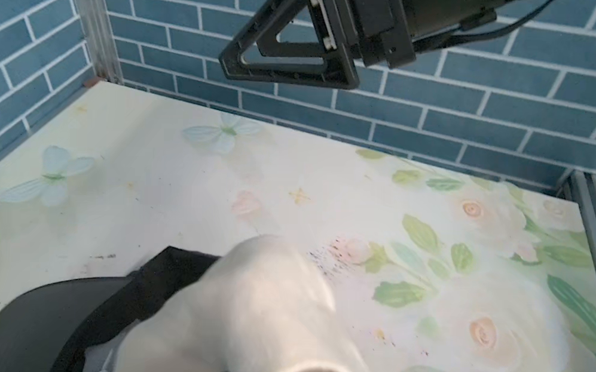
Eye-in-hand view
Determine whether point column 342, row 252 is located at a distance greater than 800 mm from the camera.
No.
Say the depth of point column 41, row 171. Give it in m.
0.478 m or so.
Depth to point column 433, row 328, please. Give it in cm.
40.8 cm, roughly.
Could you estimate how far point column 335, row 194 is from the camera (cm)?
Looks like 51.1 cm.
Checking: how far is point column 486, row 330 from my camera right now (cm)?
Estimated at 41.4 cm.
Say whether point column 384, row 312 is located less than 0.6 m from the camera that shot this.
Yes.
